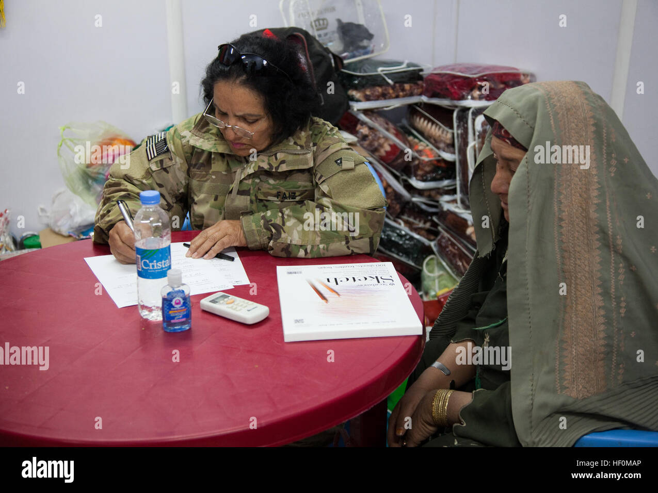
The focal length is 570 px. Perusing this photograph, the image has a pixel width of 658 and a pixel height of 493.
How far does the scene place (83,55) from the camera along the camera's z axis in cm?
324

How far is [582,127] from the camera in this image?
1231mm

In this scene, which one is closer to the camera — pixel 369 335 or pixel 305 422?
pixel 305 422

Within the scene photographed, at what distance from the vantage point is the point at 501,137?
1403mm

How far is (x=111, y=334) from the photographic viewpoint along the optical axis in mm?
1264

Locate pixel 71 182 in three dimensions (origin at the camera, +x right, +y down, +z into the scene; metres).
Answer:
(-1.49, -0.37, 3.31)

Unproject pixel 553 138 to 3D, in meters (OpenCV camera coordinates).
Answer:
(0.48, -0.23, 1.22)

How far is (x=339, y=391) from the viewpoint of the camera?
1067 millimetres

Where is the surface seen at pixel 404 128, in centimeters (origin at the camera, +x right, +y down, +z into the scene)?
(45, -70, 340)

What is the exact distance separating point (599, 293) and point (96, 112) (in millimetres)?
2993

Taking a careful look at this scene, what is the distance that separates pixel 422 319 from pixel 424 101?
211 centimetres

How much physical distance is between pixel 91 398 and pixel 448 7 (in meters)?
3.07

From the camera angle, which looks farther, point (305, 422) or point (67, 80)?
point (67, 80)

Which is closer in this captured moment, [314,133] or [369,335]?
[369,335]

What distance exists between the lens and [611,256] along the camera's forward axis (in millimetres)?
1208

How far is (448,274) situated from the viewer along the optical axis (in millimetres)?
3200

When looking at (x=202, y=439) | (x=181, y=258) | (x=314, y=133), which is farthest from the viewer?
(x=314, y=133)

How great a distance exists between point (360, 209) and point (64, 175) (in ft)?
7.36

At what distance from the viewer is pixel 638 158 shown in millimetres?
1248

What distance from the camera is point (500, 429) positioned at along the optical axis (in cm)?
129

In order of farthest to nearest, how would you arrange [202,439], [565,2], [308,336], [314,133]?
[565,2]
[314,133]
[308,336]
[202,439]

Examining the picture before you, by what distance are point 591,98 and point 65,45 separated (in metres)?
2.94
